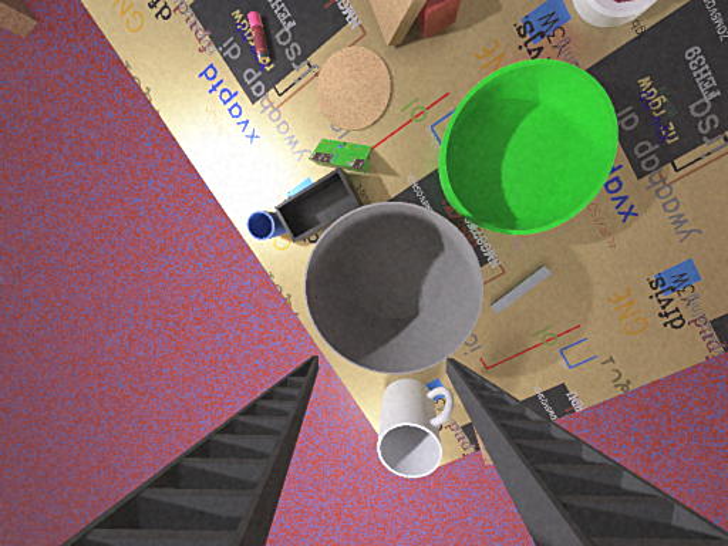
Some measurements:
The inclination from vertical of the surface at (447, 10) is 1 degree.
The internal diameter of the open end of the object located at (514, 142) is 0.155 meters.
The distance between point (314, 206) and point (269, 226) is 0.074 meters.
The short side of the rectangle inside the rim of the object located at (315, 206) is 0.042 meters.
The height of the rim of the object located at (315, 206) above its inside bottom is 0.045 meters.
